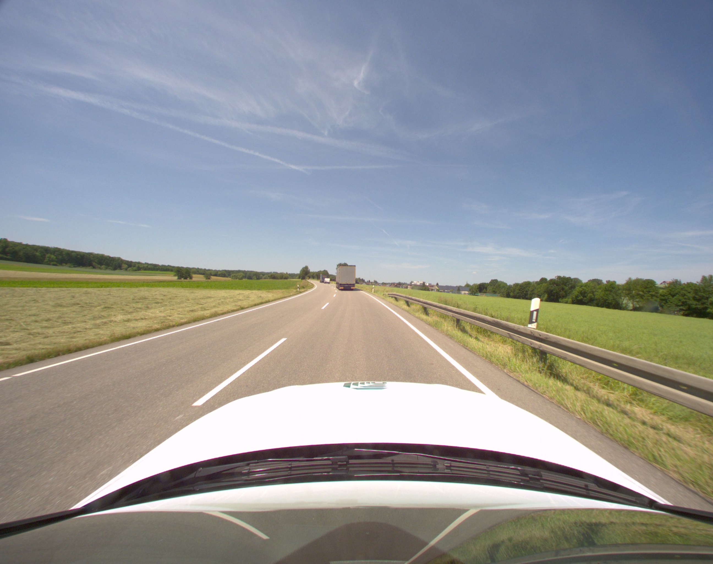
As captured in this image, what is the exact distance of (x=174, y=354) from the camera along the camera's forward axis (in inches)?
230

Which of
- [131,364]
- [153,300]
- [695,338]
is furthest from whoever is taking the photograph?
[153,300]

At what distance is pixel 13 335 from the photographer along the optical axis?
10.9 metres

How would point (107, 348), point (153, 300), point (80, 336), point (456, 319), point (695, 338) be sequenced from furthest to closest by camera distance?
point (153, 300) > point (695, 338) > point (80, 336) > point (456, 319) > point (107, 348)

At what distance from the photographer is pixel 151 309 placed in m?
20.9

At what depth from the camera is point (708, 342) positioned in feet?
41.8

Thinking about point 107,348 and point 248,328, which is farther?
point 248,328

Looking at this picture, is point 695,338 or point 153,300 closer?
point 695,338

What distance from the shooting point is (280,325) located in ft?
31.3

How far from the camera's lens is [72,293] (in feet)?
106

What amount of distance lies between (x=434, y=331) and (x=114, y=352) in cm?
800

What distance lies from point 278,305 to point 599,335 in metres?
17.2

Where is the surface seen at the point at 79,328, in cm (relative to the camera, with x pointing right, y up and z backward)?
(-1357, -230, -1285)

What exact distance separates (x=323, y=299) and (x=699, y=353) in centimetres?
2023

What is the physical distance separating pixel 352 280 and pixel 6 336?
108 ft

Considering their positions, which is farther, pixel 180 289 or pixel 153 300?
pixel 180 289

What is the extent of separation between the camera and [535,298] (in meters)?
4.92

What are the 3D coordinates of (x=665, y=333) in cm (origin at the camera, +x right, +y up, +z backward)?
(1778, -305, -1562)

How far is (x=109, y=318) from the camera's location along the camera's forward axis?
53.8ft

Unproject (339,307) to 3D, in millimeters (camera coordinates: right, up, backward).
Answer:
(-1279, -1580, -15580)

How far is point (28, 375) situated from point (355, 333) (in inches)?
253

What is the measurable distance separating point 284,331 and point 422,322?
482 centimetres

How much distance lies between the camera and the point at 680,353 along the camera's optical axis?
9422mm
